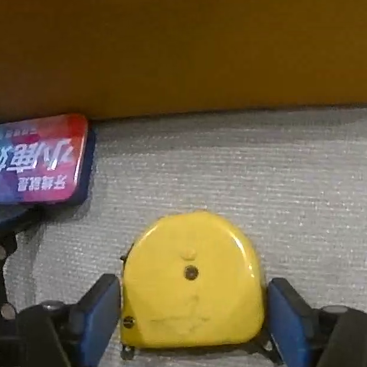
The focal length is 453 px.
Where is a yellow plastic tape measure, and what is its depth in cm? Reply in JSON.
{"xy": [194, 288], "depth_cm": 13.5}
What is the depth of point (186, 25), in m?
0.15
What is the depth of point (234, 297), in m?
0.13
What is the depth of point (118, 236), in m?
0.19
